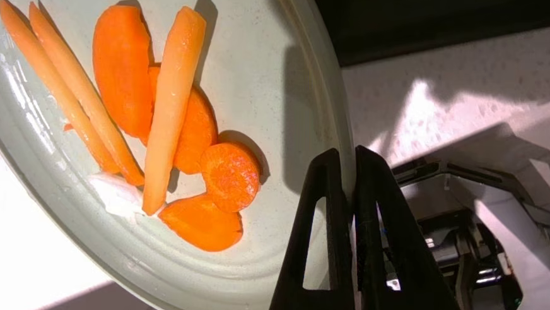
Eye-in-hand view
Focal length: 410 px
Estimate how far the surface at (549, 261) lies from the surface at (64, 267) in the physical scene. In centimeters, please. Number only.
92.4
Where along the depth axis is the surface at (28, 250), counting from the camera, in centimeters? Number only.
40.6
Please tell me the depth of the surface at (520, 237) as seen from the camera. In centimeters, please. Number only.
82.6
